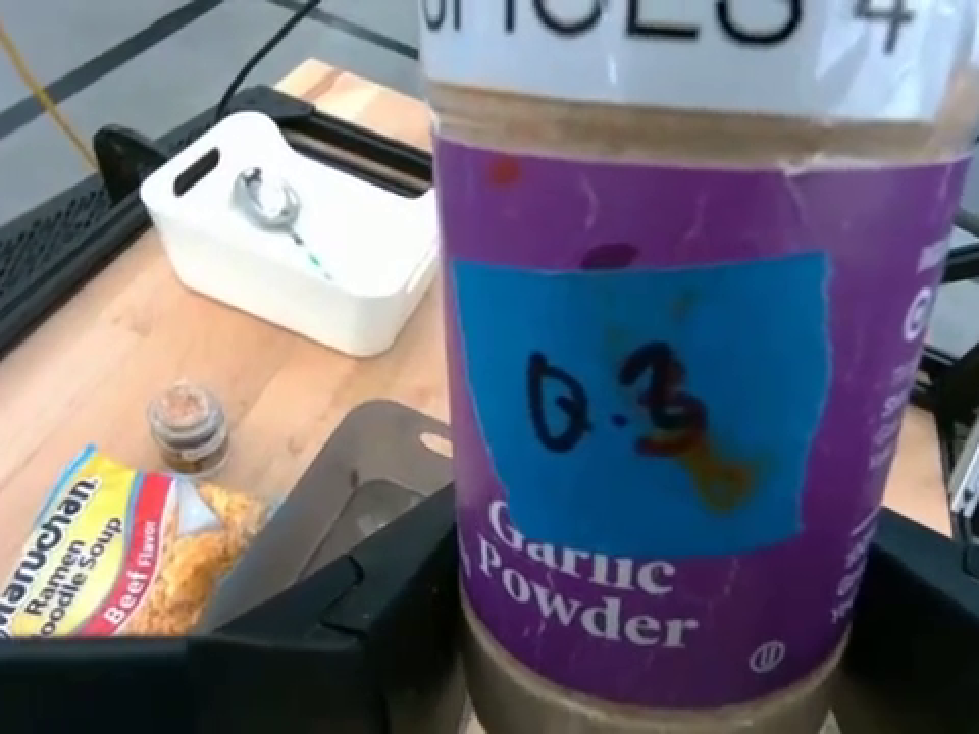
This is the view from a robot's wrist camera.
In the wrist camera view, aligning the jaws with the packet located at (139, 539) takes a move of 23.5 cm left and 14.5 cm down.
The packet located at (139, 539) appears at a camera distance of 34.6 cm.
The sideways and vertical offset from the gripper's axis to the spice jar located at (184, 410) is 23.8 cm left and 9.9 cm down.
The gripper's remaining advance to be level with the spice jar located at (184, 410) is 26.4 cm.
